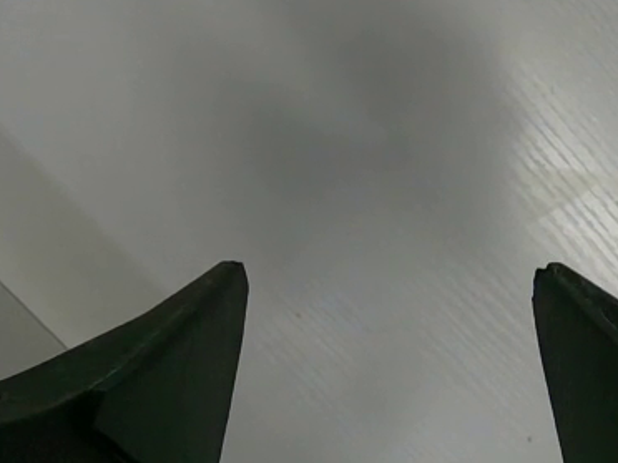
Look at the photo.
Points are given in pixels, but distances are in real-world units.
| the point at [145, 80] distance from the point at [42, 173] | 66 millimeters. |
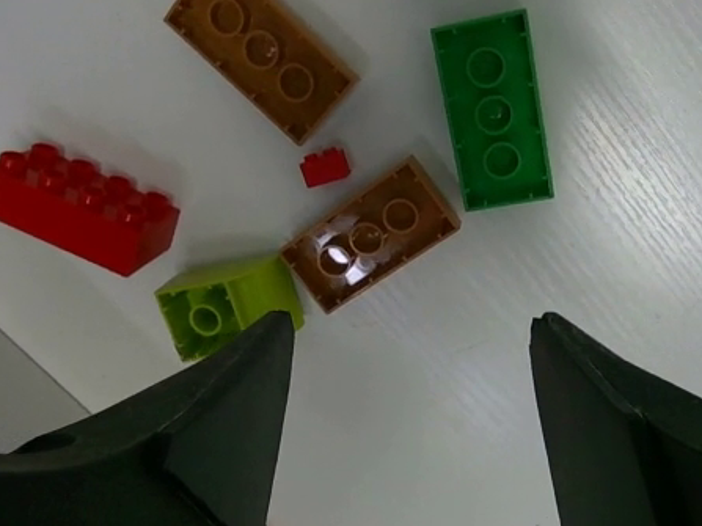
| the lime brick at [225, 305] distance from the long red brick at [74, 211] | 63 millimeters. |
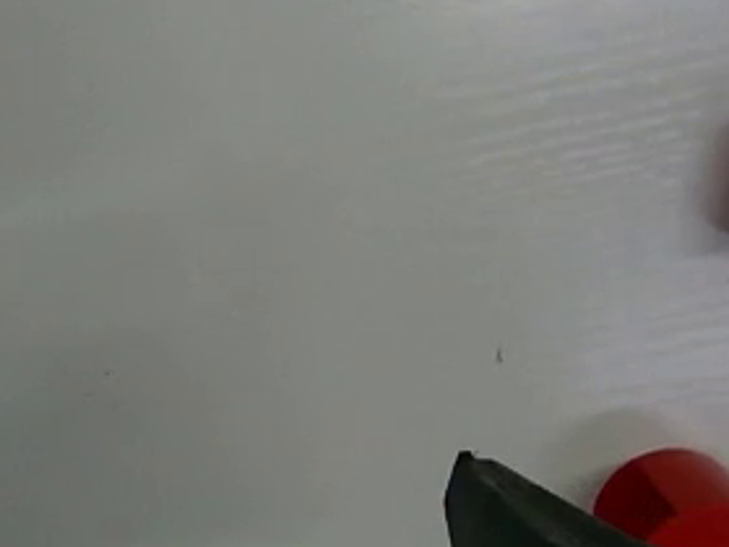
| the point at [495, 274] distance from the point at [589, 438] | 52 millimeters. |
